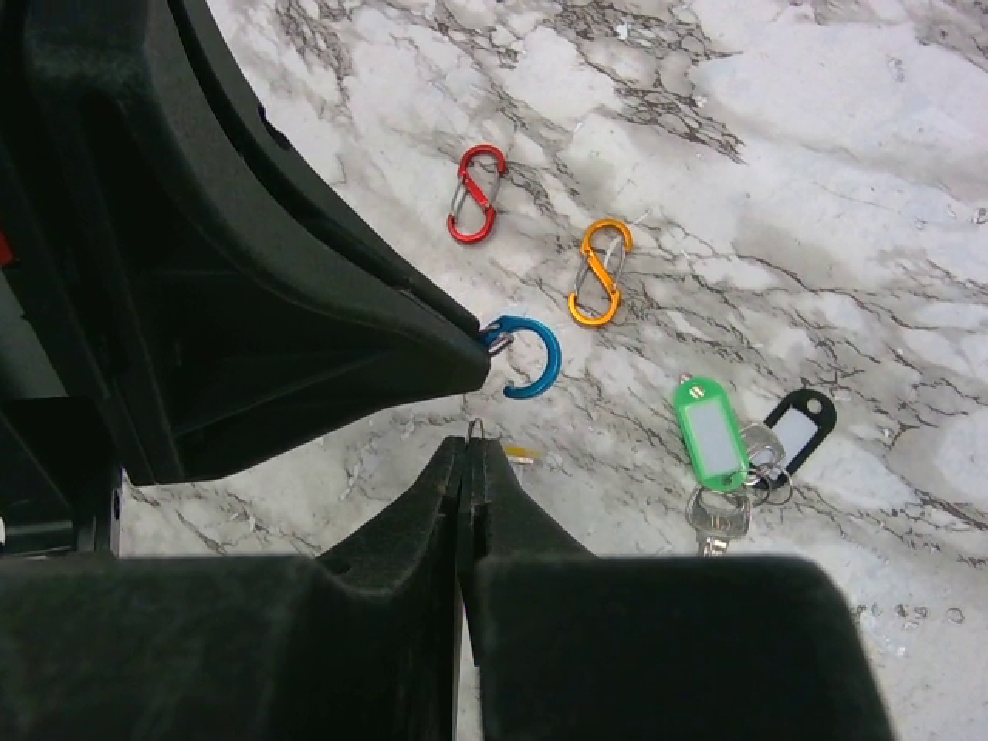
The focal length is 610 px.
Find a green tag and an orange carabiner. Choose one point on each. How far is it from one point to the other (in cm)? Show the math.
Green tag: pixel (707, 423), depth ≈ 25.4 cm
Orange carabiner: pixel (609, 281), depth ≈ 27.2 cm
Offset in the image plane ≈ 7.3 cm
Depth offset = 27.2 − 25.4 = 1.8 cm
Total distance = √(offset in the image plane² + depth offset²) = √(7.3² + 1.8²) = 7.5 cm
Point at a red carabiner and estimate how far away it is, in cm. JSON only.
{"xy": [468, 186], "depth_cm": 29.5}
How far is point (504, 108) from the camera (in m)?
0.304
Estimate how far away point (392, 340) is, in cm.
13.5
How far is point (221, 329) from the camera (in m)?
0.116
